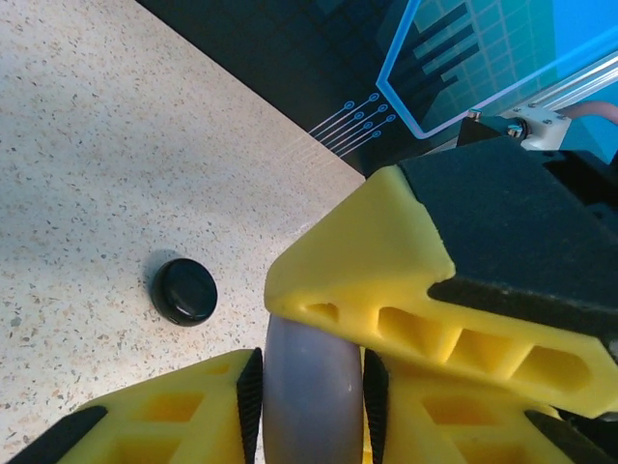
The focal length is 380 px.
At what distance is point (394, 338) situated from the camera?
0.069 m

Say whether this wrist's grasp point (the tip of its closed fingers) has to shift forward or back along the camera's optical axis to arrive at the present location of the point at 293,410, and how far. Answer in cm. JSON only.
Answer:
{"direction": "back", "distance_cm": 2.2}

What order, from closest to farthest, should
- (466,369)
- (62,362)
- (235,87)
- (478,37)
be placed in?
(466,369)
(62,362)
(235,87)
(478,37)

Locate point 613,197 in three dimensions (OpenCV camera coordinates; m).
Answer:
(0.070, -0.008, 0.085)

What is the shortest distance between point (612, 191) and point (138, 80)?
1.198ft

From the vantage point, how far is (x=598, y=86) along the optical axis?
681 mm

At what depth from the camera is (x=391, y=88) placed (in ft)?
2.024

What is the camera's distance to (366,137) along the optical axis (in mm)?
719

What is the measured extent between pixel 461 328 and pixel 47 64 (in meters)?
0.325

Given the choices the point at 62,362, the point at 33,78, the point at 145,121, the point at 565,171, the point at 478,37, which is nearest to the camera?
the point at 565,171

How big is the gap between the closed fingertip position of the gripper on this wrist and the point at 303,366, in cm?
2.2

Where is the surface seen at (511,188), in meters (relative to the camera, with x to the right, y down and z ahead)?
(0.040, -0.009, 0.074)

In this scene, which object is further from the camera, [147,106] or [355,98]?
[355,98]

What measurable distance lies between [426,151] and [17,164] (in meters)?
0.739

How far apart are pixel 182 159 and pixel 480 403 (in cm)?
33.0

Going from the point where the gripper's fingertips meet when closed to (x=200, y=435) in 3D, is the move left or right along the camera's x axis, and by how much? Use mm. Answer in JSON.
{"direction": "left", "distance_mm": 19}

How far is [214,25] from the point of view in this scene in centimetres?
44.6

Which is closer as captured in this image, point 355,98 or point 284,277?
point 284,277

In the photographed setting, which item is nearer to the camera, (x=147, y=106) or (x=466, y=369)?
(x=466, y=369)

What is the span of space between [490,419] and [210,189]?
0.332 metres

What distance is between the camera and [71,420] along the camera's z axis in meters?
0.060

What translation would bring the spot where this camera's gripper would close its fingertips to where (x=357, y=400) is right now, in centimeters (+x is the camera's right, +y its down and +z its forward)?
(0.8, -0.1, -1.8)

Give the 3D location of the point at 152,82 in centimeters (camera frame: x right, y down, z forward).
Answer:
(-15.0, -14.2, 35.8)

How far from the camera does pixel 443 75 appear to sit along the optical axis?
2.033 feet

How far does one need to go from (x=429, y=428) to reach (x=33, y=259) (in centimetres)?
22.2

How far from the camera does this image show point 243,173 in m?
0.423

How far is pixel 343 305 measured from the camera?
2.63 inches
